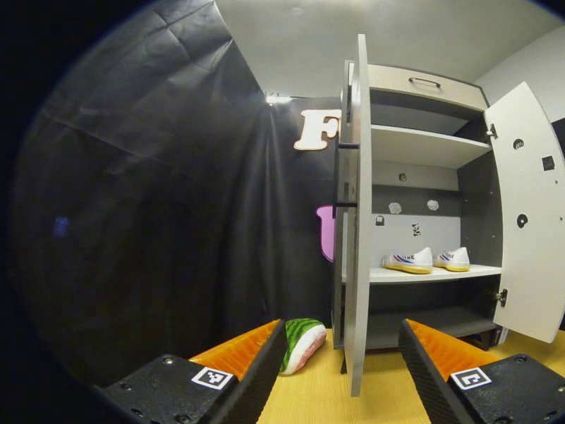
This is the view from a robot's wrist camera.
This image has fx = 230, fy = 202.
Query: Tell me the distance from the viewpoint to point (228, 204).
Result: 0.829 m
Query: Tell me if point (288, 171) is farther away than point (382, 212). True or false?
Result: True
Query: camera to point (428, 90) distance pls
Result: 0.521 m
Query: quick check: point (393, 164) or point (523, 209) closer to cam?
Result: Point (523, 209)
Query: What is the distance between point (523, 209) and point (193, 299), measured point to point?
Result: 0.943 m
